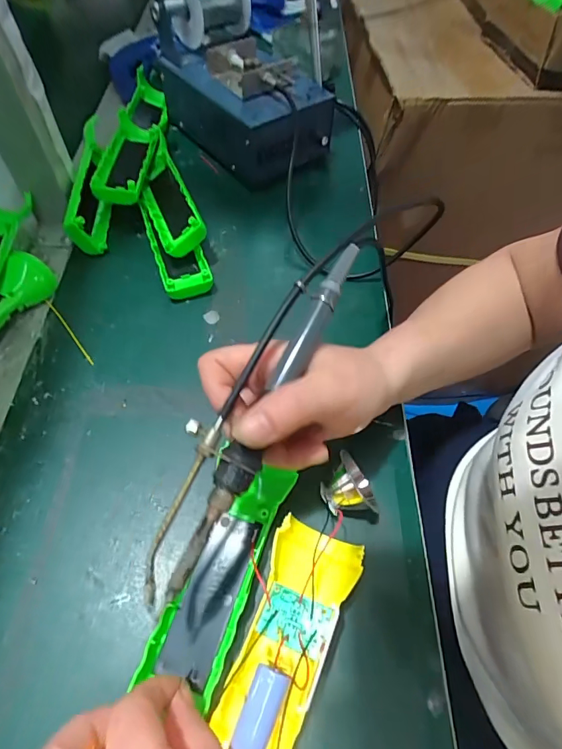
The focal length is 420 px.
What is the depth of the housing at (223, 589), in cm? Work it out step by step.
Edge pixels: (292, 471), (201, 711)
Physical size ≈ 15.5 cm
Size in pixels = √((292 - 201)² + (711 - 471)²) = 257 px
Distance from the camera = focal length · physical size / size in pixels = 420 · 15.5 / 257 = 25.3 cm
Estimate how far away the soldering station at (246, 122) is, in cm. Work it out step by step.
Edge pixels: (163, 55), (299, 168)
Physical size ≈ 20.0 cm
Size in pixels = √((299 - 163)² + (168 - 55)²) = 177 px
Distance from the camera = focal length · physical size / size in pixels = 420 · 20.0 / 177 = 47.5 cm
